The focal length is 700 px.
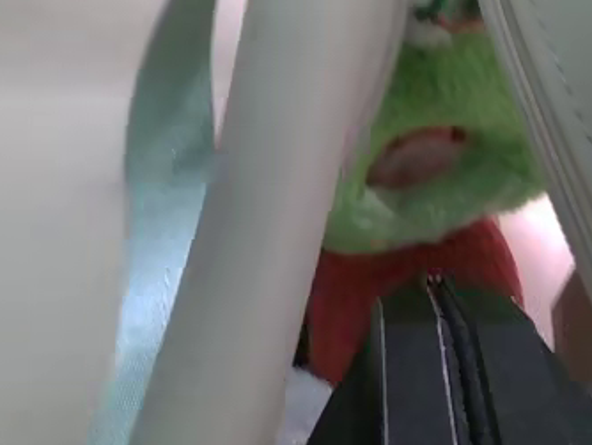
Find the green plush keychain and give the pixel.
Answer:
(433, 162)

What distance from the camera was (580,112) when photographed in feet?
0.288

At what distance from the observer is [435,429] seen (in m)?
0.059

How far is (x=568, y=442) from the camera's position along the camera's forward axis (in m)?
0.058

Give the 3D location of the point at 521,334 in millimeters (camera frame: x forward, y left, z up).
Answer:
(70, -23, -12)

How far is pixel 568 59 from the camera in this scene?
3.55 inches

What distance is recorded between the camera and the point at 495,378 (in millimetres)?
63

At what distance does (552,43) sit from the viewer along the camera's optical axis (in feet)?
0.301

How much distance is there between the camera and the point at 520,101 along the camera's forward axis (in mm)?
92

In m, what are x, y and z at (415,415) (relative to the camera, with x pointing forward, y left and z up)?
(0.060, -0.011, -0.017)

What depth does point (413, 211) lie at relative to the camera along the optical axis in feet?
0.496
